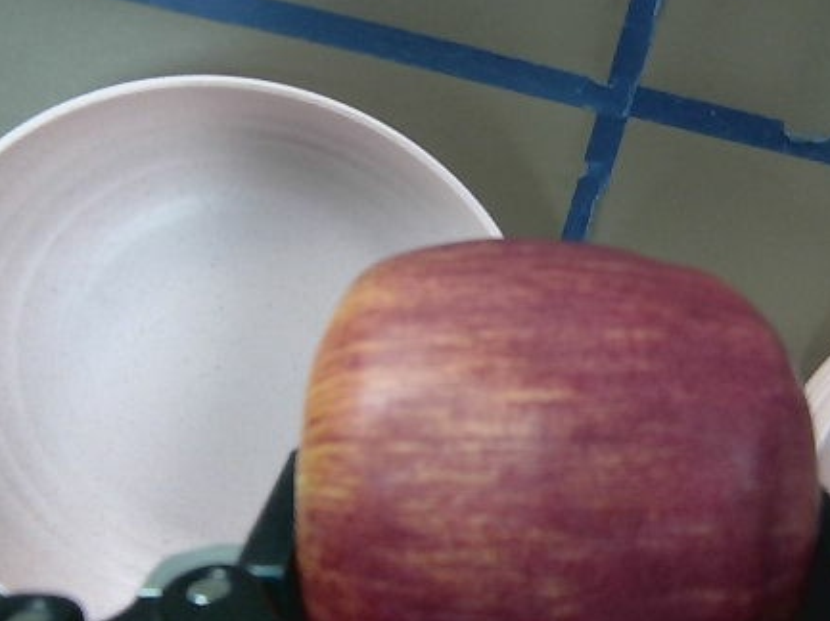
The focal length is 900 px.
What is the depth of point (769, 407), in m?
0.118
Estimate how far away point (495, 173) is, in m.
0.282
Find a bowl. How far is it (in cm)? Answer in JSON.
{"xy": [117, 294], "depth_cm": 28.3}
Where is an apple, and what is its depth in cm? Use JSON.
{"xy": [556, 482], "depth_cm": 11.4}
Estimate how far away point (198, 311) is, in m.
0.286
